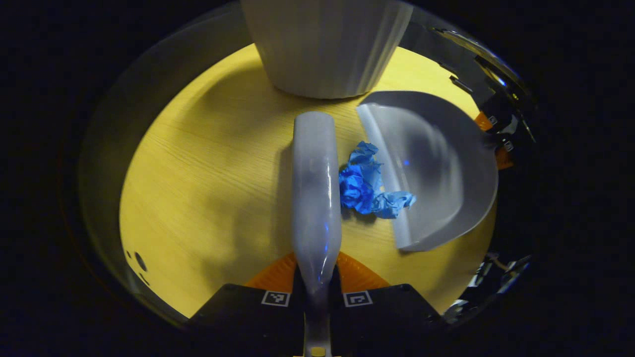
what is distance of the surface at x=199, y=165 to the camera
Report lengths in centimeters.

16.3 centimeters

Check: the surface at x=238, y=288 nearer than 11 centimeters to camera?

Yes

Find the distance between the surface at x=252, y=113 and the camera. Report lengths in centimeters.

18.1 centimeters

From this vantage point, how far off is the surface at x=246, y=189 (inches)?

6.1 inches

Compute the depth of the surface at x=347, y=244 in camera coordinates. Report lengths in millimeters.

141 millimeters

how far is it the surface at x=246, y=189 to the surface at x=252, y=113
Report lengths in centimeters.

11.6 centimeters

